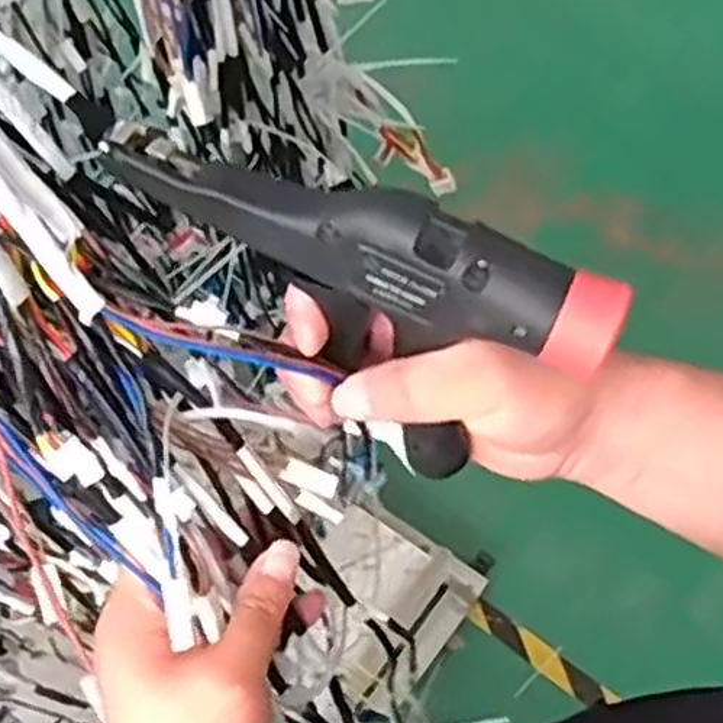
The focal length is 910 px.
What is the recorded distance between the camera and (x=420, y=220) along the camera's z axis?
0.32 meters

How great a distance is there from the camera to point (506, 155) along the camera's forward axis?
7.293ft

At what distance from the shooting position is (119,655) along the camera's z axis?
35.6 cm

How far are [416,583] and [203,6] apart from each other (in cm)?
106.5

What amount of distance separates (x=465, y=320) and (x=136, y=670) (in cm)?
18.5

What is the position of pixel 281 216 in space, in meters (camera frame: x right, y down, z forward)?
(-0.029, -0.052, 0.333)

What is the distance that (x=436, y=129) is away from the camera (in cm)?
227.5

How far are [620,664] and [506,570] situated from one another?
229 millimetres

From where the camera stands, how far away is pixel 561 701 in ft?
4.65

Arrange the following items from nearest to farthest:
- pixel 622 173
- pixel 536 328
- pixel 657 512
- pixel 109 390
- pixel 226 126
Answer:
pixel 536 328
pixel 109 390
pixel 657 512
pixel 226 126
pixel 622 173

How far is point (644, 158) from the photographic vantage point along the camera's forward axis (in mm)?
2040

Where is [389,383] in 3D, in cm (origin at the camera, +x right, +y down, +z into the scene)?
(1.0, 0.8, 34.8)

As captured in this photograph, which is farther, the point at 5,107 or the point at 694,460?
the point at 694,460

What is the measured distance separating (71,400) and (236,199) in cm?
10.0

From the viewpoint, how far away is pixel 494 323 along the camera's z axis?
0.32m

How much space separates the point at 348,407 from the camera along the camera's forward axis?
1.184ft

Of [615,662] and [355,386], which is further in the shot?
[615,662]

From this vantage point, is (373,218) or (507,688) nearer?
(373,218)

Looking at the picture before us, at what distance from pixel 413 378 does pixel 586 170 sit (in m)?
1.92

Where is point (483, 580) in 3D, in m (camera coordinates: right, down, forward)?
(0.196, 0.353, 1.459)

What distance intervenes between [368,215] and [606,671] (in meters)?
1.29

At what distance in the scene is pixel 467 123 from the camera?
87.26 inches

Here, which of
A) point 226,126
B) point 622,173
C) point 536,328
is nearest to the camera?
point 536,328
